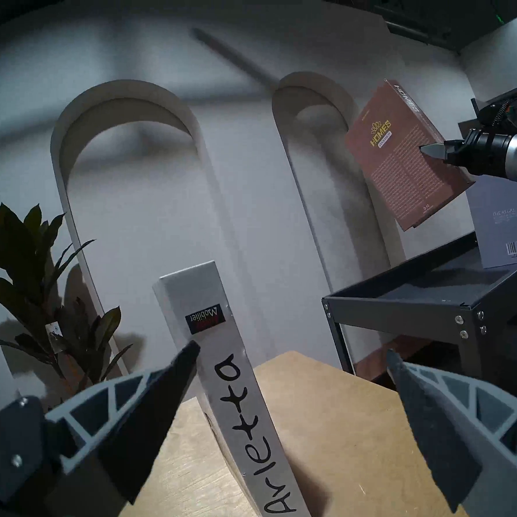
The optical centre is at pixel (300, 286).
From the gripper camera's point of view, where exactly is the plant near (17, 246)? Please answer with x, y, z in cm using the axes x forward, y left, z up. 88.1, 103.9, 14.5
